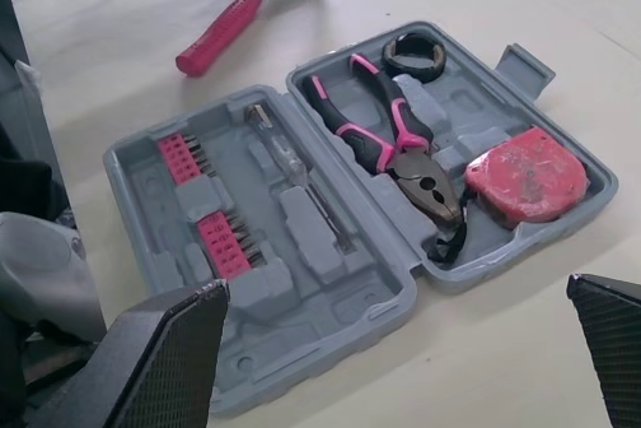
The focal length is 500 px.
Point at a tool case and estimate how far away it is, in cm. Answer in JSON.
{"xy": [319, 301], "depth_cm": 25.6}
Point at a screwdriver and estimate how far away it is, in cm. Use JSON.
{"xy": [282, 154], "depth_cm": 31.0}
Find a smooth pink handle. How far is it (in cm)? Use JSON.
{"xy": [201, 54], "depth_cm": 38.6}
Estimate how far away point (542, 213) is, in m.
0.259
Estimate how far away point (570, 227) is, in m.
0.262
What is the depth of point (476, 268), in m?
0.248
